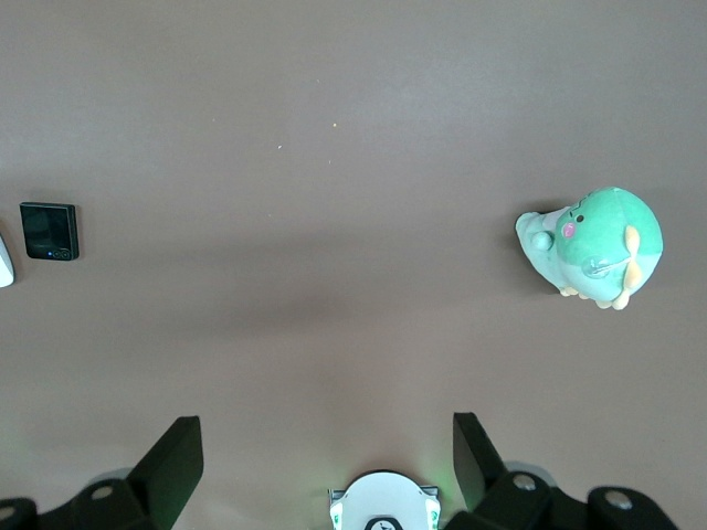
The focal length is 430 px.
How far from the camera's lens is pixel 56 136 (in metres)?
0.606

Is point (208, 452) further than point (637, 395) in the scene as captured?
Yes

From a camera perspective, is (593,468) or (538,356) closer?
(538,356)

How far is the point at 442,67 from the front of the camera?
1.839 ft

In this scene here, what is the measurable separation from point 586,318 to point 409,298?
0.873ft

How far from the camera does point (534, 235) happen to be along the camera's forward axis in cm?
52.4

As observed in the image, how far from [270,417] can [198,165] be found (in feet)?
1.361

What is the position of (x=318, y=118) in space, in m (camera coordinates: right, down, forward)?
(-0.051, -0.203, 0.584)

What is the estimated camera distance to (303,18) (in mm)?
554

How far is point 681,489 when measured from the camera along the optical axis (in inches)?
27.57

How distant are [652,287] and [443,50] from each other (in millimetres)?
452

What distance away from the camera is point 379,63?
56.3 cm

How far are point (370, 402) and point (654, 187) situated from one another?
51.9 cm

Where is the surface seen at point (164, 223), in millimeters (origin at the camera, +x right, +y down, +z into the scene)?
(-285, -64, 631)

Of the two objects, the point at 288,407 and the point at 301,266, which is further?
the point at 288,407

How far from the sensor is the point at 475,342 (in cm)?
65.3

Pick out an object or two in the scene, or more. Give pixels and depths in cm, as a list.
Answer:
- phone (50, 230): 62.7 cm

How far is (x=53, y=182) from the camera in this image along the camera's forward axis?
62.2cm
